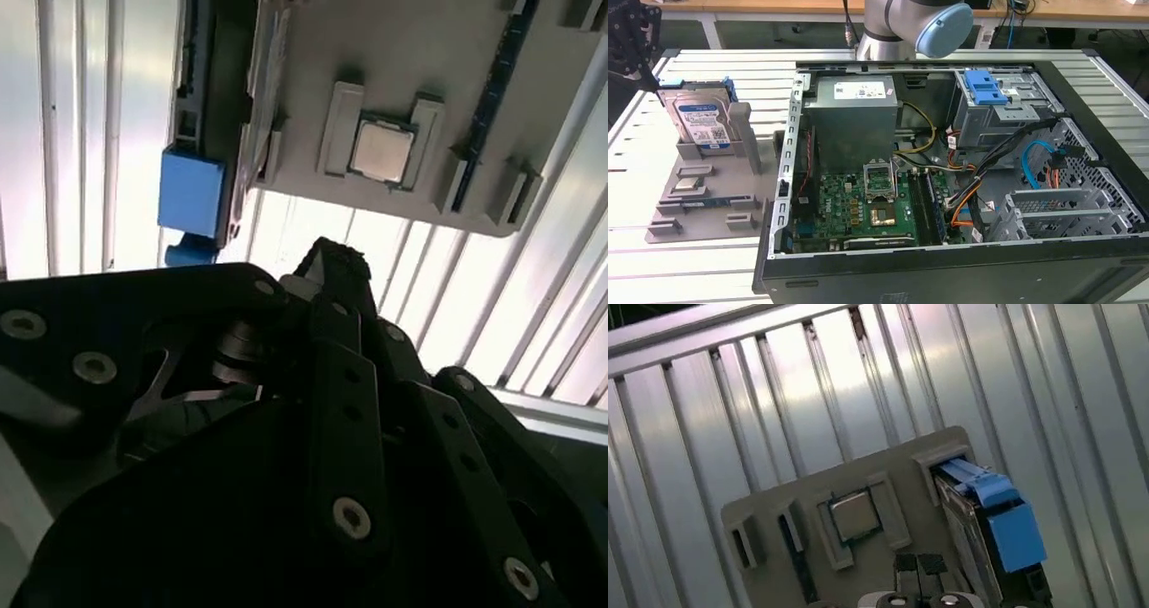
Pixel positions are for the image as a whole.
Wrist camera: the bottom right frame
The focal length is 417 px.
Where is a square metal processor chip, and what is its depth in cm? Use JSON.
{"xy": [856, 516], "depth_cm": 32.4}
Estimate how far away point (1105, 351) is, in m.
0.354
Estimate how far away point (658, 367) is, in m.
0.337
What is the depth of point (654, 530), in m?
0.334
